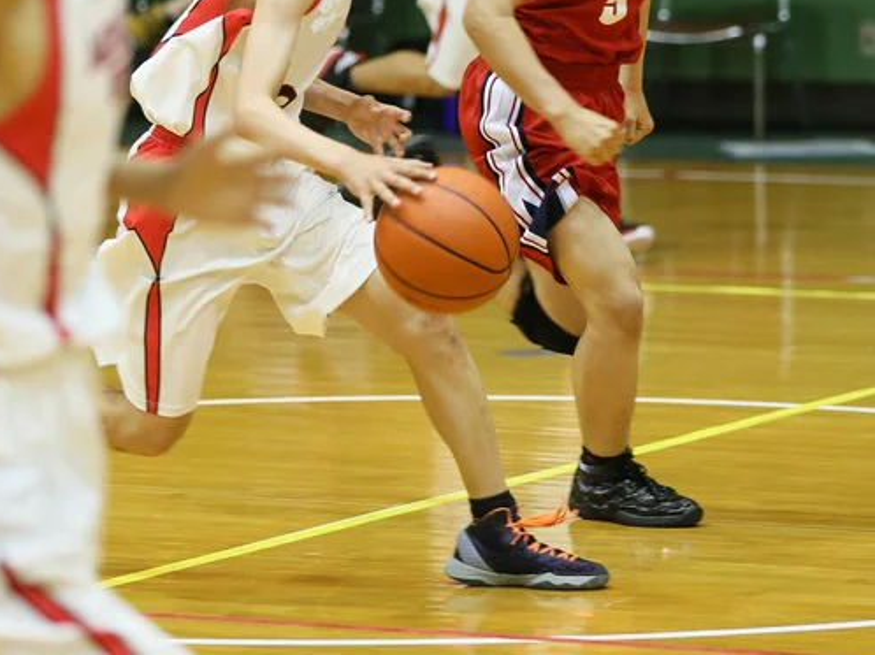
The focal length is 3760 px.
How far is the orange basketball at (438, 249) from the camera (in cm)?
703.6
